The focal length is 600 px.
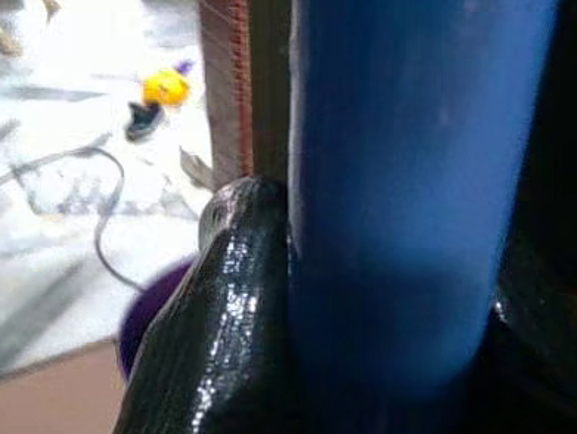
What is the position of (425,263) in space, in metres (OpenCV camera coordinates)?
(0.012, 0.004, 0.054)

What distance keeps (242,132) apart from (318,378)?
99.0 centimetres

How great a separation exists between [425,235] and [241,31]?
0.93 meters

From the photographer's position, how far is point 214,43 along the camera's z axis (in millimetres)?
1040

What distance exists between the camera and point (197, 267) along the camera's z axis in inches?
2.74

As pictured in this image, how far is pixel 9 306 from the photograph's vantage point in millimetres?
1137

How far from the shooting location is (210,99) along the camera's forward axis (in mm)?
1149

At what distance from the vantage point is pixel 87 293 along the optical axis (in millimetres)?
1164

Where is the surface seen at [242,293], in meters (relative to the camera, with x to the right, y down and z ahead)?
(-0.004, 0.007, 0.060)

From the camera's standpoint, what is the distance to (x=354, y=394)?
62mm

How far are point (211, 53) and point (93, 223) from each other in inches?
19.44

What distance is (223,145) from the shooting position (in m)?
1.14

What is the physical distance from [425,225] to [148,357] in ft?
0.11

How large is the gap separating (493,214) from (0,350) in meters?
1.15

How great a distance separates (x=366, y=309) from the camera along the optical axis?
0.06 meters

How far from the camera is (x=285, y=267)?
64 mm

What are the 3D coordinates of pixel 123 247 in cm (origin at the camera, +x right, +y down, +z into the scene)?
(-34.3, 6.0, 126.7)
